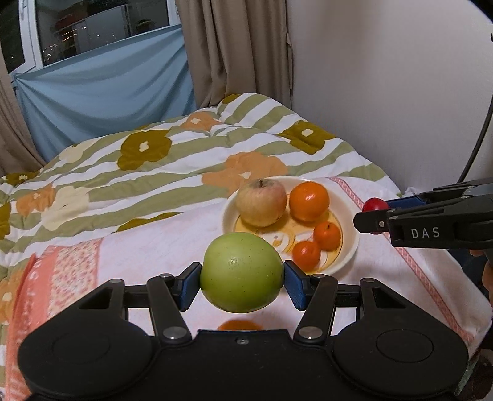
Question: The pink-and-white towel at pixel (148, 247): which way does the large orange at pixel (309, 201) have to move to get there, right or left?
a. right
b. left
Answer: b. left

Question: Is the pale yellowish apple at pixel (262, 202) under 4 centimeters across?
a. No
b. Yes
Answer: a. No

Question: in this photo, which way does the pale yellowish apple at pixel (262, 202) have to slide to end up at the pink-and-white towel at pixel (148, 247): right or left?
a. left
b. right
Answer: a. left

